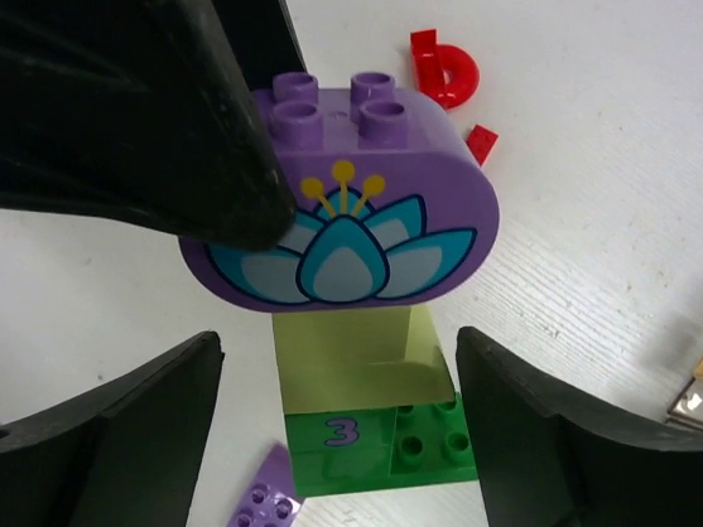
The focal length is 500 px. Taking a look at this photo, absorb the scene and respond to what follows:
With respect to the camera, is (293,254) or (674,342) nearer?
(293,254)

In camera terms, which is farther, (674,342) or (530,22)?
(530,22)

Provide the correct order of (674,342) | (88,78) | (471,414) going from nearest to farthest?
(88,78)
(471,414)
(674,342)

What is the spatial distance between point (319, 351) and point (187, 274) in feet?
0.646

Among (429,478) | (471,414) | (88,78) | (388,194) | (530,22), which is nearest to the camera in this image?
(88,78)

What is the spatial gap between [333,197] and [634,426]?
0.061 meters

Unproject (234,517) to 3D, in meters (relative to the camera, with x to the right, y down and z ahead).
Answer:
(-0.067, 0.146, 0.281)

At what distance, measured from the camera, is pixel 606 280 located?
0.296 meters

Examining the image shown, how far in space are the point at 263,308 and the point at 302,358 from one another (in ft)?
0.121

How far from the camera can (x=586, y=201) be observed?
30.2 centimetres

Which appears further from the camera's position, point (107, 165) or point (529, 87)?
point (529, 87)

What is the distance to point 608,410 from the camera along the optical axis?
0.274 feet

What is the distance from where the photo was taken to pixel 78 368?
12.37 inches

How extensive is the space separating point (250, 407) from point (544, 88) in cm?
26.9

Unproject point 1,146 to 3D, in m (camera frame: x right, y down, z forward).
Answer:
(-0.048, -0.016, 0.068)

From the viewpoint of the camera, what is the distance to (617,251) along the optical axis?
29.7 cm

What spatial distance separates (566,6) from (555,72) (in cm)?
4.4

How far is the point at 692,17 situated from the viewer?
30.9 cm

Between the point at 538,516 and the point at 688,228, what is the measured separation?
0.917 ft

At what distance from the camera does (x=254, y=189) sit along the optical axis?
79 mm

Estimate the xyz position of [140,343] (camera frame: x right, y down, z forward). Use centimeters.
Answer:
(-13.3, 5.1, 31.3)

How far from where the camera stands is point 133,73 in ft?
0.203

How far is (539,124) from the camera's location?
1.014ft
